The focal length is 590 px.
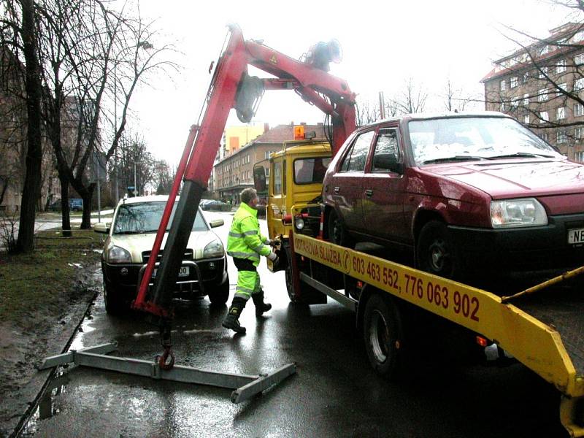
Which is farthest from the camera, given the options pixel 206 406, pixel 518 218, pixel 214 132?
pixel 214 132

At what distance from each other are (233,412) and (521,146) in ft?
11.4

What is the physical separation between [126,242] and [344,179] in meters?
4.06

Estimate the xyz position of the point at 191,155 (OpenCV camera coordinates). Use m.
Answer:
(-1.12, -0.71, 6.61)

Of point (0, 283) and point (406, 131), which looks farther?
point (0, 283)

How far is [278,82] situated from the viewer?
9258mm

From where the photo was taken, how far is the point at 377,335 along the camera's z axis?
18.5 ft

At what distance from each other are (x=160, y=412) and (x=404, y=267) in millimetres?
2313

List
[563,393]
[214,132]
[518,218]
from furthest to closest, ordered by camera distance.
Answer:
[214,132] → [518,218] → [563,393]

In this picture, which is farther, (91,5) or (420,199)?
(91,5)

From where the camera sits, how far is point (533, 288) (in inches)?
137

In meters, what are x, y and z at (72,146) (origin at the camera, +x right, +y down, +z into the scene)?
(-8.00, -2.65, 21.59)

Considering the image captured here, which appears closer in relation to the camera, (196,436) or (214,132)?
(196,436)

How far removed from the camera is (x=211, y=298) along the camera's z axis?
9578 millimetres

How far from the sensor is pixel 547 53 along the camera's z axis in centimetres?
1986

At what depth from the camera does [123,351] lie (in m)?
6.88

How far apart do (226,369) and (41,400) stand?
5.69 ft

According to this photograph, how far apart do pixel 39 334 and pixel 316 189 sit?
5365 millimetres

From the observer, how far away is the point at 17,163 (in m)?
37.3

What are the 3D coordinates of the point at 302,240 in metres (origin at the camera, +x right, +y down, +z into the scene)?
(0.14, 0.29, 8.02)

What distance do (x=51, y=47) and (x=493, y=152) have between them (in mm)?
7546

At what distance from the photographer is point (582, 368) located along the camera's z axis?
3.01 meters

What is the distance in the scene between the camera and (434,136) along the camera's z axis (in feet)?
18.4
